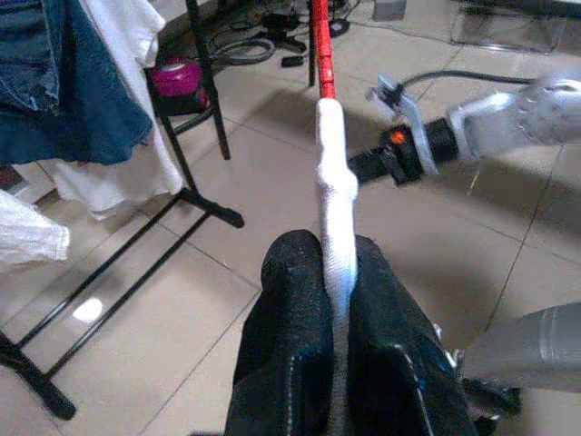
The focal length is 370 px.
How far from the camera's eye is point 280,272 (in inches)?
2.88

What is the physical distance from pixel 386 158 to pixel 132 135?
0.596m

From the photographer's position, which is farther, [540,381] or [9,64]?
[9,64]

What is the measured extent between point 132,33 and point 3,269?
507mm

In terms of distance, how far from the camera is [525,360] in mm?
459

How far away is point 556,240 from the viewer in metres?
1.073

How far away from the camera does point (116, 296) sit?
1.031 meters

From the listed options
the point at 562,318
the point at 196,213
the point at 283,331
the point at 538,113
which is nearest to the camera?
the point at 283,331

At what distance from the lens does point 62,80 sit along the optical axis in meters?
0.672

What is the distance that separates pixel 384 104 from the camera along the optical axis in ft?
1.374

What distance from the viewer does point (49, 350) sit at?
0.951m

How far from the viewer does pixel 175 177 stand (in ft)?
3.037

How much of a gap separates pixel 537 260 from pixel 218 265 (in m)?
0.907

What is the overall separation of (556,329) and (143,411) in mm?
838

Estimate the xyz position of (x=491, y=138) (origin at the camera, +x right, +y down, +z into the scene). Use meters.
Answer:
(0.199, -0.081, 0.370)

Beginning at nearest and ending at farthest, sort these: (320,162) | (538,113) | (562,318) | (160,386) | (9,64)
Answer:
(320,162), (538,113), (562,318), (9,64), (160,386)

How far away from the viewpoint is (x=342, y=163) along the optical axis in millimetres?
83

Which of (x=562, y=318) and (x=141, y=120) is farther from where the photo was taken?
(x=141, y=120)

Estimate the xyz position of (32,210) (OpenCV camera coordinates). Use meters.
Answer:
(-0.439, -0.015, 0.615)

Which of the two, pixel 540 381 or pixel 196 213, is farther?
pixel 196 213

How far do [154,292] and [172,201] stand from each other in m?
0.332

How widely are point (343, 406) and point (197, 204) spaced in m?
1.177

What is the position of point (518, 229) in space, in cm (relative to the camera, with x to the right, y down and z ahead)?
(67.6, 3.0, 110.3)
